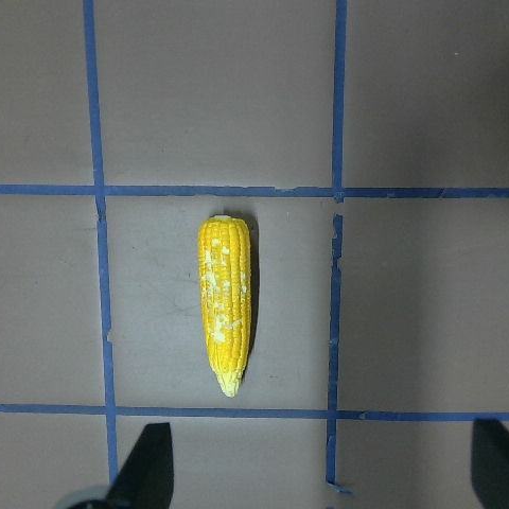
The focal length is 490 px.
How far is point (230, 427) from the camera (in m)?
0.539
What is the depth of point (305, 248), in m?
0.503
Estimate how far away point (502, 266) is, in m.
0.500
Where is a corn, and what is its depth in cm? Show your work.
Pixel: (224, 233)
Endpoints: (223, 215), (227, 395)
Apparent size = sqrt((227 - 223)**2 + (395 - 215)**2) = 180 px
Actual size ~ 18.7 cm
Distance = focal length * actual size / apparent size = 490 * 18.7 / 180 = 50.9 cm
